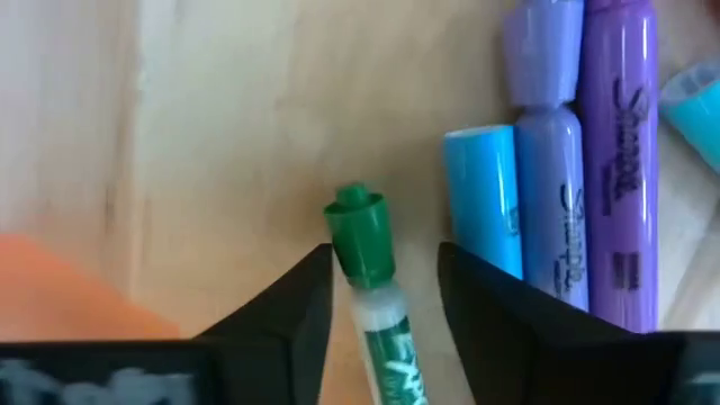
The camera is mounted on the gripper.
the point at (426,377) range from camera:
125 mm
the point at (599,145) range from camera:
91 mm
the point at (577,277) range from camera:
96 mm
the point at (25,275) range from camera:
113 mm
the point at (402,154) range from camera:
107 mm
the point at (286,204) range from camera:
112 mm
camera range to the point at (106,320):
117 mm
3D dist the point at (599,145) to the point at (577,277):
35 mm
